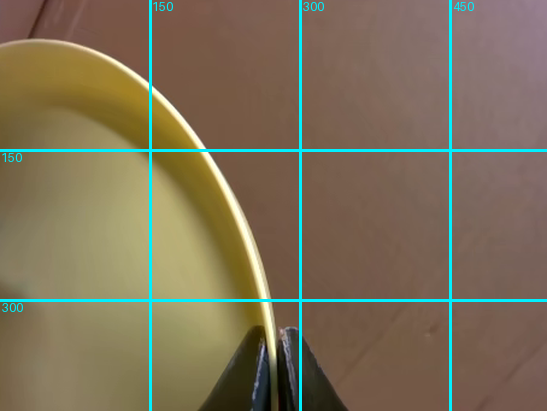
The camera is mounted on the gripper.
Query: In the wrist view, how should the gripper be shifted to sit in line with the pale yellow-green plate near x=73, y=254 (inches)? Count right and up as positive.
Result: -2.6, 0.1
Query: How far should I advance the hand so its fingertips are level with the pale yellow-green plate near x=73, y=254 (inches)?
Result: 1.5
